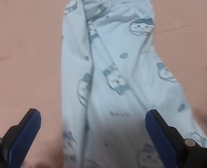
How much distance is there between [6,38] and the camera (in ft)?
0.733

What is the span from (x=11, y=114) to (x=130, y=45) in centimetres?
19.6

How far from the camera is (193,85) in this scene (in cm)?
20.7

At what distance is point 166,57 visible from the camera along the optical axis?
0.217m

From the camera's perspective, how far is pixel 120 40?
0.206 metres

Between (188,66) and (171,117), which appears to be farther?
(188,66)

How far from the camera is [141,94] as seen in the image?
183 mm

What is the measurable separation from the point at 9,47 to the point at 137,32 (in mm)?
209

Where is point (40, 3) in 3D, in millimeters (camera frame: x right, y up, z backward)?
(-121, 153, -247)

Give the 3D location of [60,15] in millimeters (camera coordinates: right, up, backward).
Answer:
(-75, 119, -240)

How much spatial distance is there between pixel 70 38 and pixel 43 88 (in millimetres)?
80

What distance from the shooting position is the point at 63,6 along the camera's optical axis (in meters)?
0.246

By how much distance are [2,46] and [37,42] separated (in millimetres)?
68

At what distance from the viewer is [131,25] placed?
21.5 cm

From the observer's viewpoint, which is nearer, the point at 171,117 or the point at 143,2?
the point at 171,117

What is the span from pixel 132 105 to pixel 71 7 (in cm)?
17.1

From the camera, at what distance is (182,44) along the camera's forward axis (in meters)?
0.225

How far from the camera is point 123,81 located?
18.5 cm

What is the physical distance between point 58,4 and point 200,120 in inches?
12.29

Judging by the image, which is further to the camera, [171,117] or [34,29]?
[34,29]

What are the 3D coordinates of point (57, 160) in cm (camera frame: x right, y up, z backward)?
(-5.7, -10.2, -17.5)
